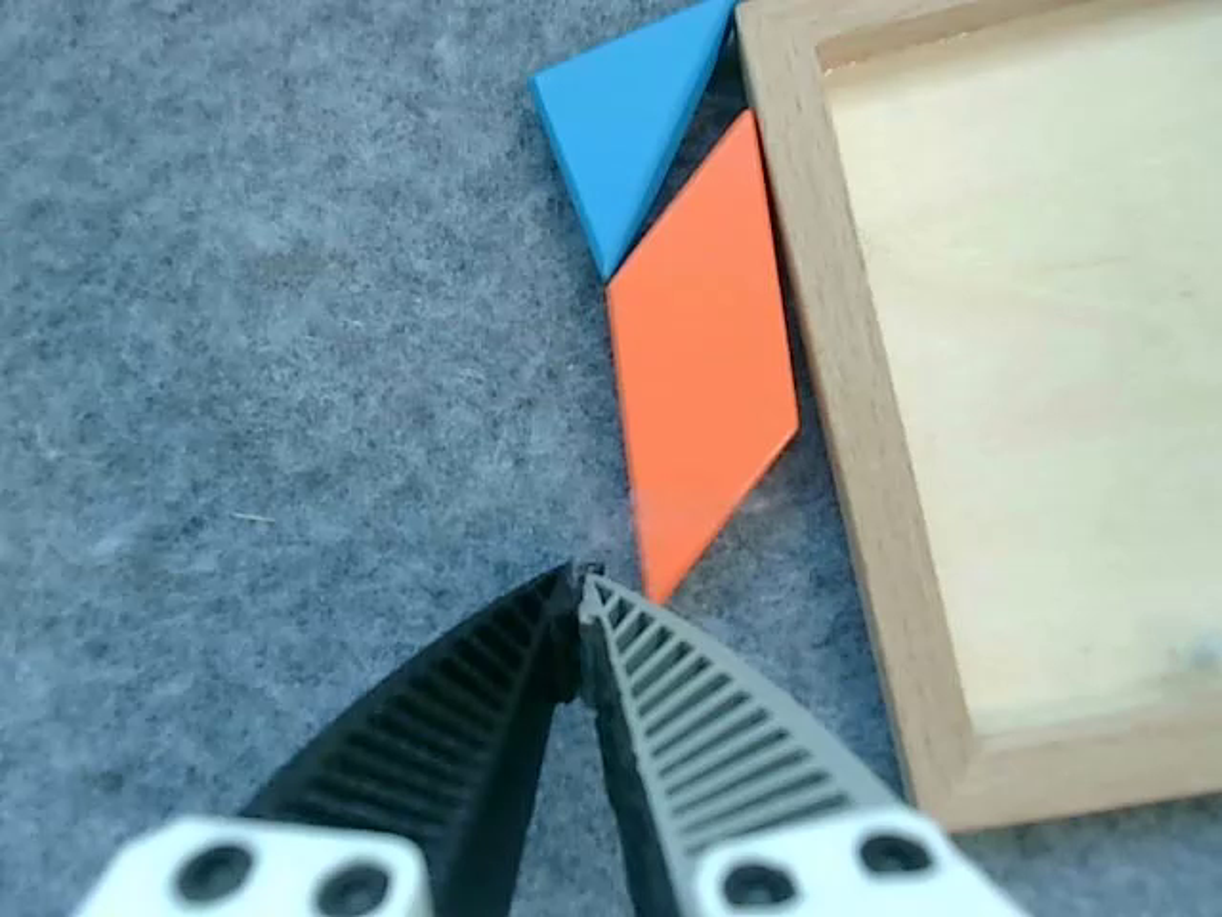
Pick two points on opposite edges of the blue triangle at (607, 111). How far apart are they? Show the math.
Actual size ≈ 2.4 cm
Edges: (533, 76), (678, 145)
Size in pixels = √((678 - 533)² + (145 - 76)²) = 161 px
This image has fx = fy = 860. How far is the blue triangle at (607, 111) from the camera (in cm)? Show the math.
Distance = focal length × actual size / size in pixels = 860 × 2.4 / 161 = 12.8 cm
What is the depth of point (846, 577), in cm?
12.7
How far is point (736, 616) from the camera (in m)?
0.13
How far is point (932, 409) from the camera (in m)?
0.13
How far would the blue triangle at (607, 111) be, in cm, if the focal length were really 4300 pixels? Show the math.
Distance = focal length × actual size / size in pixels = 4300 × 2.4 / 161 = 64.1 cm
